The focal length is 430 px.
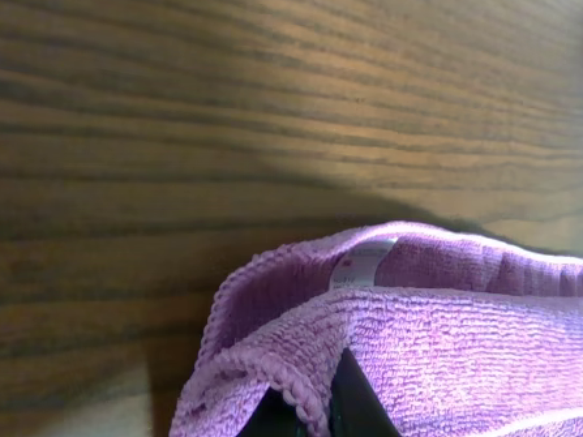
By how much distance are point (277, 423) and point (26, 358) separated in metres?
0.056

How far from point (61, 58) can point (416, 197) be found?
4.71 inches

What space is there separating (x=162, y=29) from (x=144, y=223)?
0.045 metres

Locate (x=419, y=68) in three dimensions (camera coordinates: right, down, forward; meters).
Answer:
(0.048, -0.056, 0.155)

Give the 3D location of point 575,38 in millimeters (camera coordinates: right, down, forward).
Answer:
(170, -108, 241)

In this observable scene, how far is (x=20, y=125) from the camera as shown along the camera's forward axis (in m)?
0.084

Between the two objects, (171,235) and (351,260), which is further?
(351,260)

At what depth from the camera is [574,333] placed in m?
0.183

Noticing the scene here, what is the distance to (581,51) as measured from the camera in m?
0.248

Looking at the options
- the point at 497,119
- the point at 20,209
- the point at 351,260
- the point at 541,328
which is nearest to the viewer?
the point at 20,209

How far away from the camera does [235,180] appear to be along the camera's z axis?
4.40 inches

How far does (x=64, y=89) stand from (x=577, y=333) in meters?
0.216

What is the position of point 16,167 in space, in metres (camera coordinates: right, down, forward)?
(-0.052, -0.010, 0.084)

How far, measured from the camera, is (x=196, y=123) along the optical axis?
0.343 ft

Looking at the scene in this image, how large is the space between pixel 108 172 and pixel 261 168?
0.039 meters

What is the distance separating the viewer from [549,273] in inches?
8.65

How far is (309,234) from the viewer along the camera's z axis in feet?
0.421

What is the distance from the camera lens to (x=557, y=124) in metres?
0.233

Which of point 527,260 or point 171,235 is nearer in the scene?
point 171,235

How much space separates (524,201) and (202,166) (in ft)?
0.586

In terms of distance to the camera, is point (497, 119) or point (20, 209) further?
point (497, 119)

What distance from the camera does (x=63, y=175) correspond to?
0.290ft

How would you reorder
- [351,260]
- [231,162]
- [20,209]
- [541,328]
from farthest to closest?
[541,328] > [351,260] > [231,162] > [20,209]
